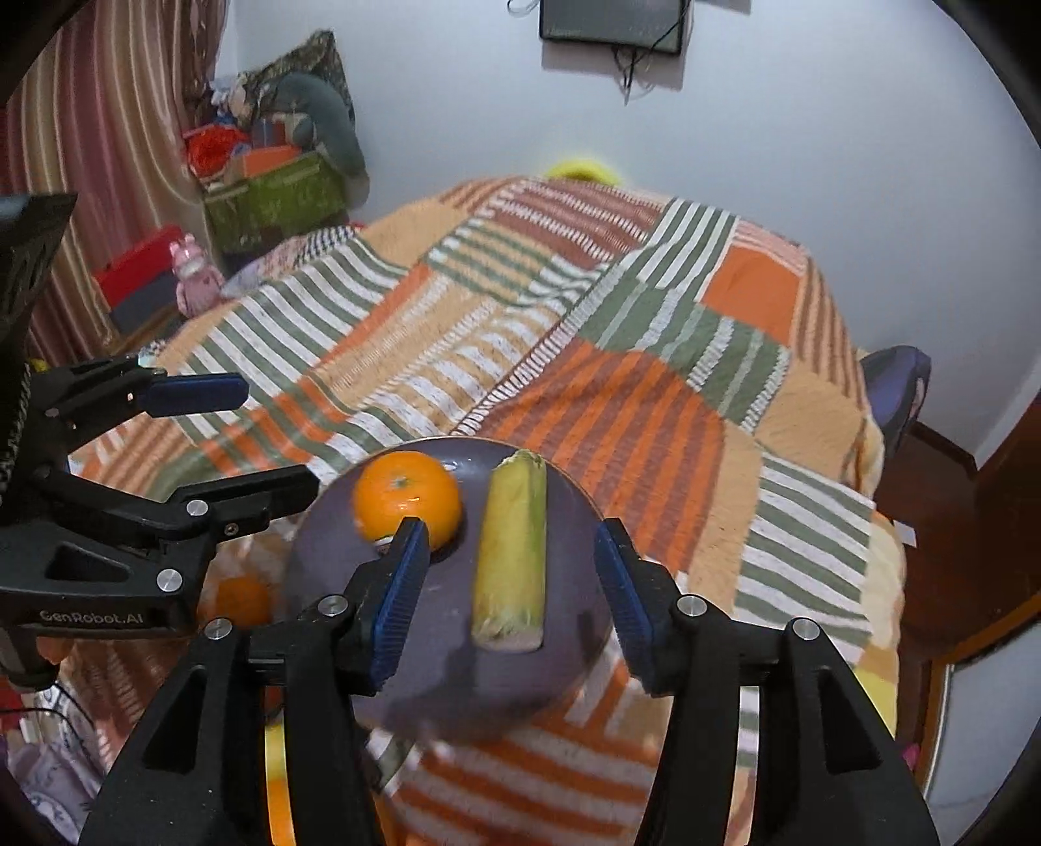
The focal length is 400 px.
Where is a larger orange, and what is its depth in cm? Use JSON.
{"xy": [399, 486], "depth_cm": 21.3}
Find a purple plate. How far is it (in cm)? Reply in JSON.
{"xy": [453, 692], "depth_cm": 17.2}
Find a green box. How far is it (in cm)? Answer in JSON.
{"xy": [294, 198], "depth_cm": 114.1}
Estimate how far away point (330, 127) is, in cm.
105.1
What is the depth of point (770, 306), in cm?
39.1
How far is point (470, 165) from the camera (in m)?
1.169
